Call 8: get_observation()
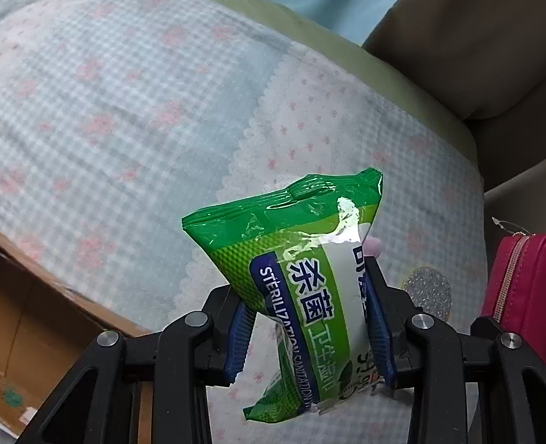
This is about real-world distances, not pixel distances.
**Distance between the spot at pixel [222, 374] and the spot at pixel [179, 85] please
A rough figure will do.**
45 cm

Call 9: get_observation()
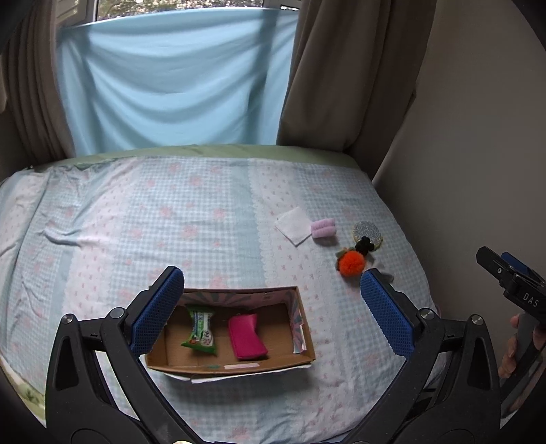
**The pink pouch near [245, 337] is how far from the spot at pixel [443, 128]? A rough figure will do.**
99 cm

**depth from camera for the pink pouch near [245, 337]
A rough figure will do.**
38 cm

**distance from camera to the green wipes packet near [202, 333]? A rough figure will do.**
36 cm

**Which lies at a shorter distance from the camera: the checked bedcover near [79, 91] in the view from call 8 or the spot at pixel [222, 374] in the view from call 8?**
the spot at pixel [222, 374] in the view from call 8

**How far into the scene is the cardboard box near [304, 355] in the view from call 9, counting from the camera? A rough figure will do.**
36 cm

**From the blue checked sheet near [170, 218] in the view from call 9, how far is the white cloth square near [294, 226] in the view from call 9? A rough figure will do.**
38 cm

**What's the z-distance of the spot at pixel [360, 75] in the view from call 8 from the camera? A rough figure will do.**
55 cm

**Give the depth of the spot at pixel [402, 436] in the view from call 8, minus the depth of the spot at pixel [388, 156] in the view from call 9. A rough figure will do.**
-60 cm

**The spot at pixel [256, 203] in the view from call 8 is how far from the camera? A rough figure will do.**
11 cm

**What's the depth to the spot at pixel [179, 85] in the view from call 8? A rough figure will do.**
43 cm

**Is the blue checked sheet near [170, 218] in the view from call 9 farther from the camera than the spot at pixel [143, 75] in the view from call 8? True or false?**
true

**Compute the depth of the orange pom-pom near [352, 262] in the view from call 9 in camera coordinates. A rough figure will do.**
53 cm

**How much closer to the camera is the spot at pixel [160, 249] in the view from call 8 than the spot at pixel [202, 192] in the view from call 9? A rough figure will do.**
32 cm

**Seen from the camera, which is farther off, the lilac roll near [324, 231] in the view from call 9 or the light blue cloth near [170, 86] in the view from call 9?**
the light blue cloth

